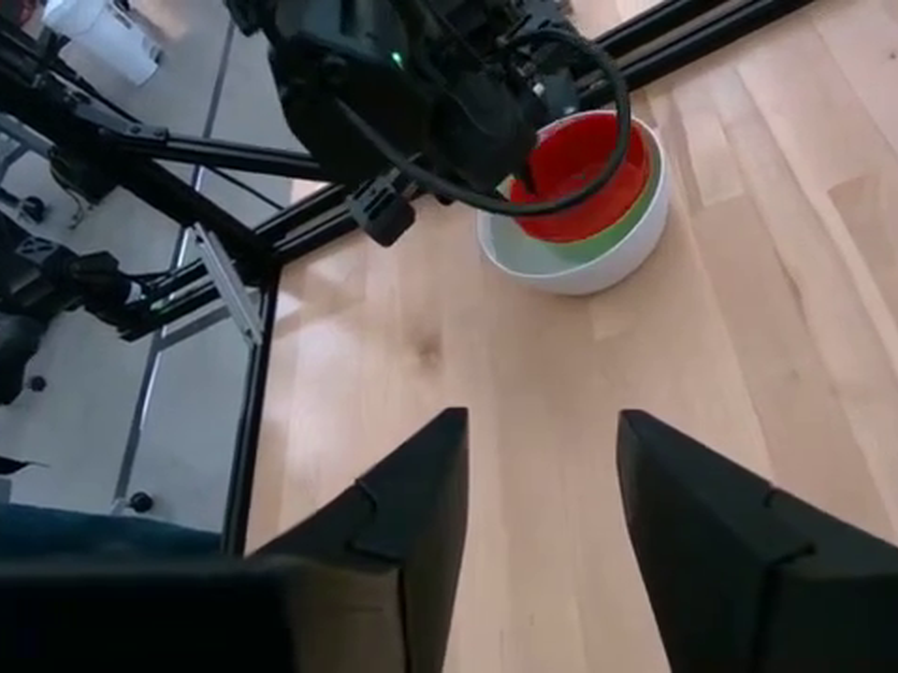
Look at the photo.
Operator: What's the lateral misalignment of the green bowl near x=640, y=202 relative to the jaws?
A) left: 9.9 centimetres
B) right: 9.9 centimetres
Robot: B
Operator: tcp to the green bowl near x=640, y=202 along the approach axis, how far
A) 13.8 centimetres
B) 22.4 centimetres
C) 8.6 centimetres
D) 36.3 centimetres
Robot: D
